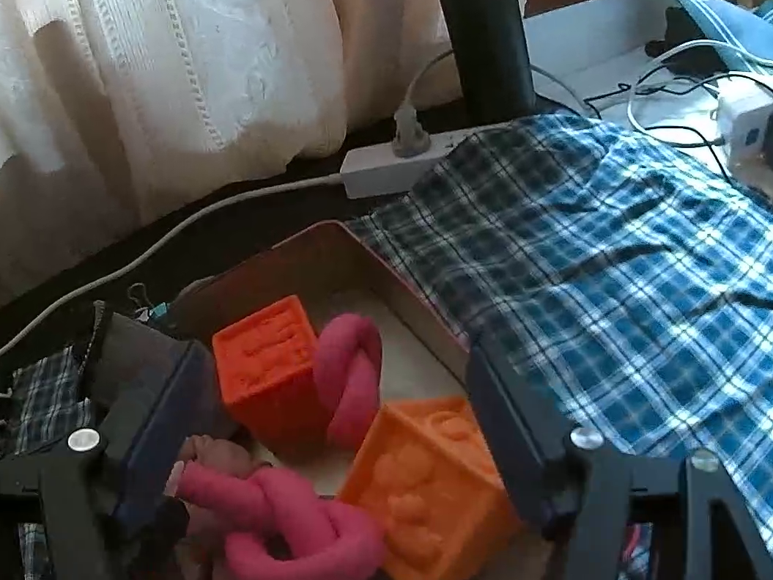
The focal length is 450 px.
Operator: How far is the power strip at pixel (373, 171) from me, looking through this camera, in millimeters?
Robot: 385 millimeters.
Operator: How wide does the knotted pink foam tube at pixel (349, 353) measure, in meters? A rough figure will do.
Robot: 0.03 meters.
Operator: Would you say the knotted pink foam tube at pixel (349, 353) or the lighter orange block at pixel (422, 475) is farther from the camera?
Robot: The knotted pink foam tube.
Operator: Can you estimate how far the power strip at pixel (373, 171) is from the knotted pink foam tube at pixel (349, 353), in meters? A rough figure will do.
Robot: 0.22 meters.
